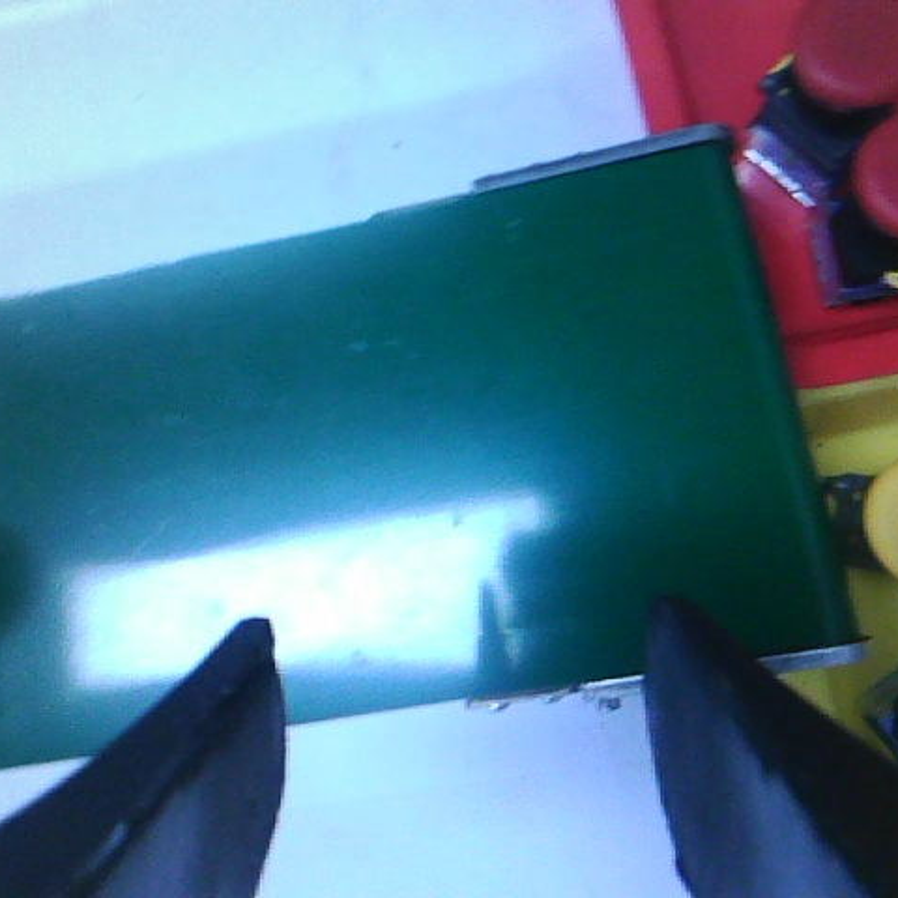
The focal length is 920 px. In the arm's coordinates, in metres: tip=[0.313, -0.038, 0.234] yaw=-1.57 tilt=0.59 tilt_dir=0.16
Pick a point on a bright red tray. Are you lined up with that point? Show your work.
Bright red tray: pixel (702, 55)
Where the gripper would land: (528, 655)
Offset right in the image ≈ 0.070 m
Offset up in the image ≈ 0.218 m
Image right, in the arm's axes = (cos(yaw), sin(yaw)) = (cos(-1.57), sin(-1.57)) = (0.001, -1.000)
Image up, in the arm's axes = (-sin(yaw), cos(yaw)) = (1.000, 0.001)
Move = offset right × image right + offset up × image up = 0.070 × (0.001, -1.000) + 0.218 × (1.000, 0.001) = (0.218, -0.070) m
Target = tip + move = (0.313, -0.038) + (0.218, -0.070) = (0.531, -0.108) m
Distance to move = √(0.218² + (-0.070)²) = 0.229 m
Lined up (within 0.02 m)? 0.229 ≥ 0.02, so no
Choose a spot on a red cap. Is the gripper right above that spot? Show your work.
Red cap: pixel (859, 51)
Where the gripper would land: (528, 655)
Offset right in the image ≈ 0.100 m
Offset up in the image ≈ 0.167 m
Image right, in the arm's axes = (cos(yaw), sin(yaw)) = (cos(-1.57), sin(-1.57)) = (0.001, -1.000)
Image up, in the arm's axes = (-sin(yaw), cos(yaw)) = (1.000, 0.001)
Move = offset right × image right + offset up × image up = 0.100 × (0.001, -1.000) + 0.167 × (1.000, 0.001) = (0.167, -0.100) m
Target = tip + move = (0.313, -0.038) + (0.167, -0.100) = (0.480, -0.138) m
Distance to move = √(0.167² + (-0.100)²) = 0.195 m
Lined up (within 0.02 m)? 0.195 ≥ 0.02, so no
